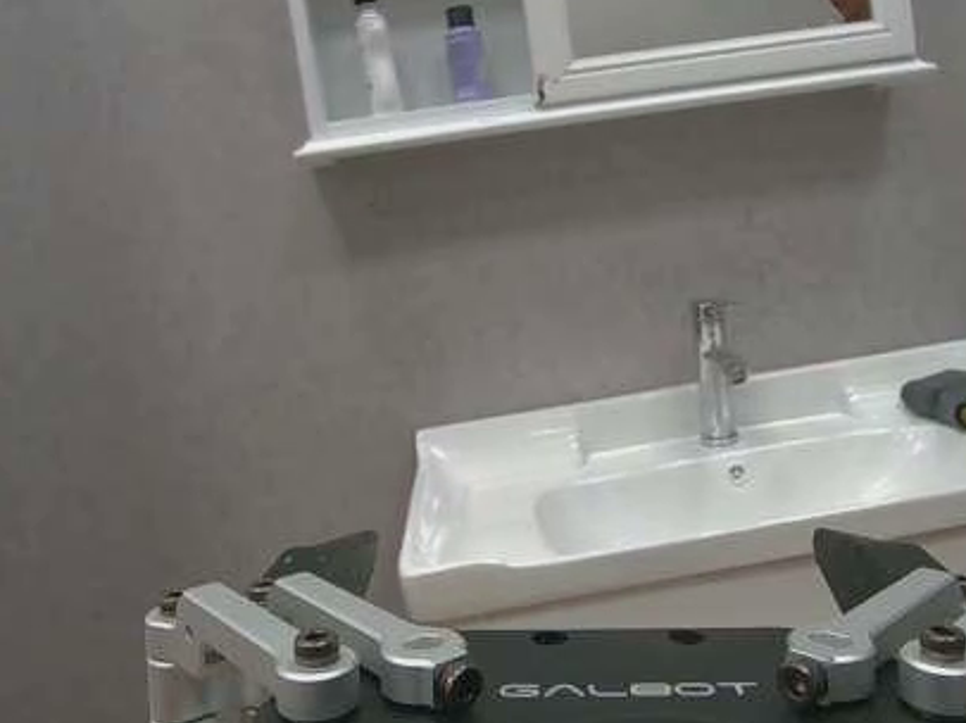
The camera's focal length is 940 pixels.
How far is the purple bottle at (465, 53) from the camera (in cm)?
116.1
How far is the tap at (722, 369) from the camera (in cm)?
125.1
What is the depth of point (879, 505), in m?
0.820
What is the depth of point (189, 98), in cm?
118.4
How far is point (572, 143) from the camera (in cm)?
123.2
